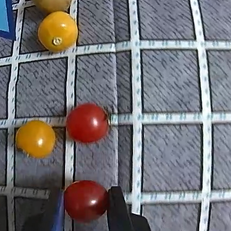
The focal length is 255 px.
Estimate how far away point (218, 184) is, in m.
0.108
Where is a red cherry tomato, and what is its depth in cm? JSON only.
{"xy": [86, 200], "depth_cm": 11.3}
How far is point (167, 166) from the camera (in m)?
0.115
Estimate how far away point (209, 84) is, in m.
0.112
